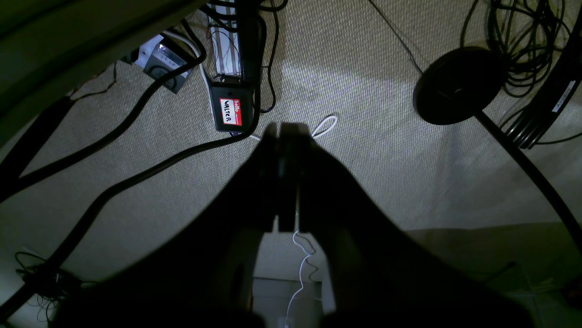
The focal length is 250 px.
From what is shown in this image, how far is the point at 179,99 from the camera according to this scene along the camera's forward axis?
0.42 metres

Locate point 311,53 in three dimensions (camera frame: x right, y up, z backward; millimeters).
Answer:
(29, 164, -372)

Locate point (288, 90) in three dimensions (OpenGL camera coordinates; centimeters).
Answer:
(-0.5, 11.9, -40.6)

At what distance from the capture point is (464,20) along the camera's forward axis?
0.35 m

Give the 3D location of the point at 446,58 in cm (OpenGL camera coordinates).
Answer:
(23.5, 16.1, -37.6)

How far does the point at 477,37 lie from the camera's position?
360mm

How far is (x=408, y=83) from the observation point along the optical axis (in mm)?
402

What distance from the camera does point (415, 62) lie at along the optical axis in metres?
0.38

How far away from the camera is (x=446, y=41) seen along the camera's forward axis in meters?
0.36

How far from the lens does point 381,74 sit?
391 mm

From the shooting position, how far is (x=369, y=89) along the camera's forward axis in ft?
1.33

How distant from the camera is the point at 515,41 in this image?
363 millimetres
